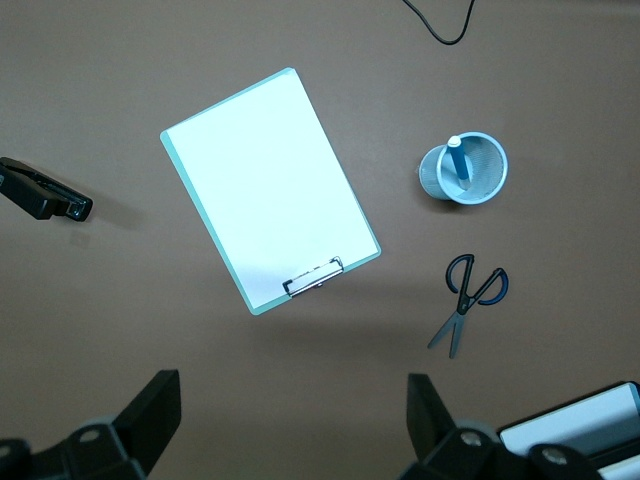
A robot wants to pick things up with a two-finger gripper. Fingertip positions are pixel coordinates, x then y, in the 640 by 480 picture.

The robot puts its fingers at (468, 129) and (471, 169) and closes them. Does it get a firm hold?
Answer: Yes

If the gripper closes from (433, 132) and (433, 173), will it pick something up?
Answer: No

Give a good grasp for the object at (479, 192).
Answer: [[451, 133], [452, 205]]

